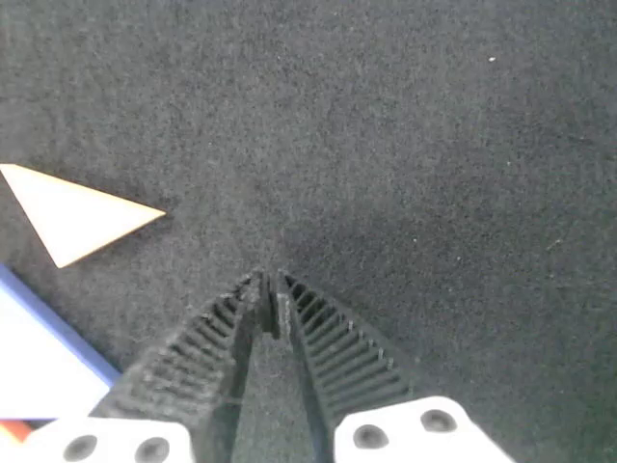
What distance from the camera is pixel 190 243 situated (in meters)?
0.139

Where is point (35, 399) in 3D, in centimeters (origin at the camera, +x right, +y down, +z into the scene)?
(-8.2, 5.4, 13.4)

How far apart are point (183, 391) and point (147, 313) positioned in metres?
0.061

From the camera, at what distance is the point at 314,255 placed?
13.8cm

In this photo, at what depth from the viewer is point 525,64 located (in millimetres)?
135

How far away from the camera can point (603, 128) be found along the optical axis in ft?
0.443

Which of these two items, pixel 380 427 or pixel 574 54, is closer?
pixel 380 427

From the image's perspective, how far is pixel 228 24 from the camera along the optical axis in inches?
5.34

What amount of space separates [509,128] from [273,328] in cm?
9.4

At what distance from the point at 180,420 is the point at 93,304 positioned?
7.7 cm

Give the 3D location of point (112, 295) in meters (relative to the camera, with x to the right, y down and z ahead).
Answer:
(-0.061, 0.023, 0.140)

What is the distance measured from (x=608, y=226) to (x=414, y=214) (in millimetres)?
60

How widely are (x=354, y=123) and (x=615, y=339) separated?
0.107 metres

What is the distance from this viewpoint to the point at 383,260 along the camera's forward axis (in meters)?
0.138

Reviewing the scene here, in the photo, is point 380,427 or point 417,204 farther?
point 417,204

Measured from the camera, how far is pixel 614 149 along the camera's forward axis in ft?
0.444

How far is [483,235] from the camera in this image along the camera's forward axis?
0.137 m

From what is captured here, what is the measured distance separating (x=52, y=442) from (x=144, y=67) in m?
0.107

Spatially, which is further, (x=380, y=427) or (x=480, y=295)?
(x=480, y=295)

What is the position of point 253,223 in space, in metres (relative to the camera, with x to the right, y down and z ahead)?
(-0.016, 0.000, 0.138)

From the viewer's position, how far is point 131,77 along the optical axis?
0.137 meters
